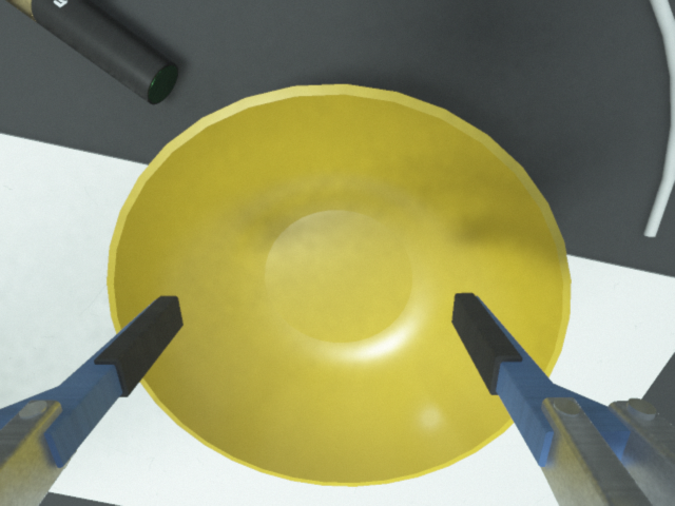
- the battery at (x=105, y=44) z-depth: 5.7 inches.
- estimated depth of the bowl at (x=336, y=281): 7.7 inches.
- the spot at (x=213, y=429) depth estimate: 7.2 inches.
